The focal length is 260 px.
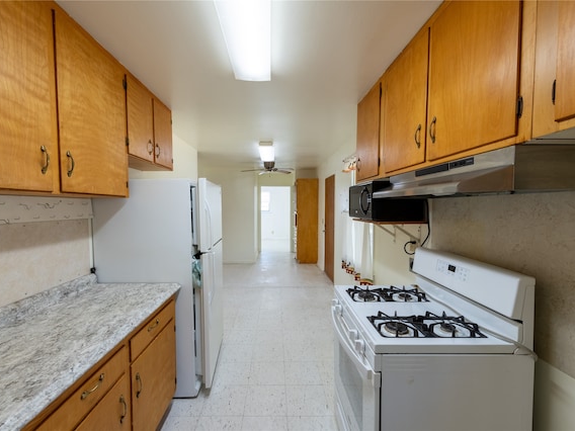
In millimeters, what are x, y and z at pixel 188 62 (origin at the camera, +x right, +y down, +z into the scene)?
(-593, -915, 1521)

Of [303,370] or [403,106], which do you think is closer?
[403,106]

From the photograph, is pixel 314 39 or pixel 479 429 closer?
pixel 479 429

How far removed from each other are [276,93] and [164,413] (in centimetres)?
242

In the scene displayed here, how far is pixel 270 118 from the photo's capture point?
2.57 metres

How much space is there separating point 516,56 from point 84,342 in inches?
73.2

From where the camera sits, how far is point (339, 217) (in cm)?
417

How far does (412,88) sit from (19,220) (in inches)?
85.0

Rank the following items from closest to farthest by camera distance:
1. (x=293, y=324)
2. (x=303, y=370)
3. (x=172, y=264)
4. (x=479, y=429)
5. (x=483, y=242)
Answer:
1. (x=479, y=429)
2. (x=483, y=242)
3. (x=172, y=264)
4. (x=303, y=370)
5. (x=293, y=324)

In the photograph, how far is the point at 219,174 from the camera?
6203mm

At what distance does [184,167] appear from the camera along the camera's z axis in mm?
3520

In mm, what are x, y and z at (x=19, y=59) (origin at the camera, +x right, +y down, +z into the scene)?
(-1000, -583, 922)

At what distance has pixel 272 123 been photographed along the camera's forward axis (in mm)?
2734

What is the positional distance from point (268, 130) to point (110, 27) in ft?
6.09

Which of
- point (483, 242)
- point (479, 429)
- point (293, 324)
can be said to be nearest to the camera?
point (479, 429)

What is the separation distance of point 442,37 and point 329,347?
2630mm

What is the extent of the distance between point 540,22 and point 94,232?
8.06 feet

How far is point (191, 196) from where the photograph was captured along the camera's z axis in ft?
6.65

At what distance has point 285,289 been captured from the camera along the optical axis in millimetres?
4437

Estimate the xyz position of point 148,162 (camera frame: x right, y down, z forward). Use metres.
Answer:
(-1.06, -0.40, 1.91)

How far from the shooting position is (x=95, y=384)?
101cm

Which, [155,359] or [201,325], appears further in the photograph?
[201,325]

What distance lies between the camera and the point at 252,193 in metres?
6.27
